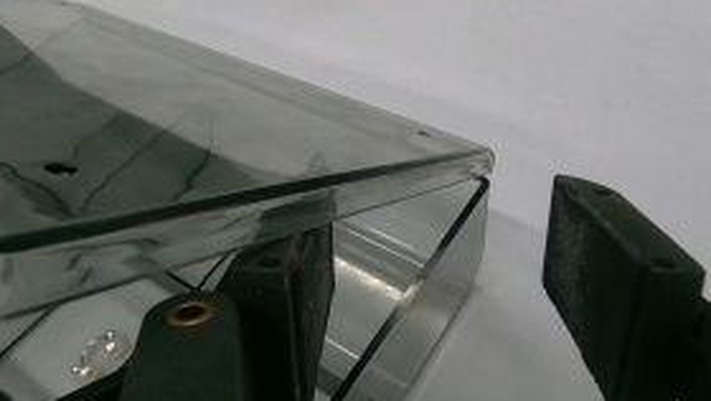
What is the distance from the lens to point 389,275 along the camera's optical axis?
18.2cm

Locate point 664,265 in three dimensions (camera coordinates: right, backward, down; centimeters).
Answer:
(4.2, -7.1, 0.9)

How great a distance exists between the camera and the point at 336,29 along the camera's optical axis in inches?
10.89

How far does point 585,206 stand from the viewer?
0.291ft

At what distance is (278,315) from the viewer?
2.89 inches

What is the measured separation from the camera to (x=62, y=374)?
0.582ft

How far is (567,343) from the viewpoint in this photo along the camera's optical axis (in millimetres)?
157

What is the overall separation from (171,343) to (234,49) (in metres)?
0.236

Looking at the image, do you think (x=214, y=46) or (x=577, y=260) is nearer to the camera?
(x=577, y=260)

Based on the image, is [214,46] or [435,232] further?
[214,46]

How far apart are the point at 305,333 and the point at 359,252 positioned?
0.368 feet

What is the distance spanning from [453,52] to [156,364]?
0.219 metres

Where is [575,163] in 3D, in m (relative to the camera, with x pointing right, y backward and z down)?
(0.082, -0.199, -0.014)

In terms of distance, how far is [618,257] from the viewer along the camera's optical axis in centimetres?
7.7

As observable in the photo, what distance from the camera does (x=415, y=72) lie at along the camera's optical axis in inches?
9.72

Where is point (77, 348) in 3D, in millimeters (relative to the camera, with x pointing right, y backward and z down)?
(-88, -182, 47)

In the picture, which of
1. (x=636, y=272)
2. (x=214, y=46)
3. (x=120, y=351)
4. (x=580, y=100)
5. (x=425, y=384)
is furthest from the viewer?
(x=214, y=46)

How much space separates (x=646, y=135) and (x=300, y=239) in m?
0.171

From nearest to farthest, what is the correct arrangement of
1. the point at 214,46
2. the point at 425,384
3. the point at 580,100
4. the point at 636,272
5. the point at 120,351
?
the point at 636,272 < the point at 425,384 < the point at 120,351 < the point at 580,100 < the point at 214,46

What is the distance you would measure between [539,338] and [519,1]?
0.592 feet

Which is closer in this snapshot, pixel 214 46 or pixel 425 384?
pixel 425 384

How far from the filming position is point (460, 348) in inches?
6.37

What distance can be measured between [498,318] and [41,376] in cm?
14.2
